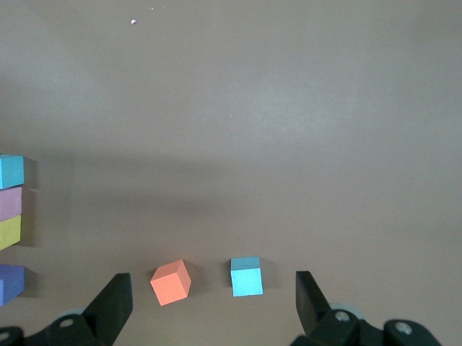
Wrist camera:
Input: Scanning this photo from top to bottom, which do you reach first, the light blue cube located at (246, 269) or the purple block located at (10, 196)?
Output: the purple block
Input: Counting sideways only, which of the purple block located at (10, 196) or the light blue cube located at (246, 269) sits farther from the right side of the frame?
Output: the purple block
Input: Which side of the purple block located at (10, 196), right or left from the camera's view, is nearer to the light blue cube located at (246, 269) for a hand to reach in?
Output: right
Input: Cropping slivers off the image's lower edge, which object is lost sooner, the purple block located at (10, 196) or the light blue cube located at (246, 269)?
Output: the light blue cube
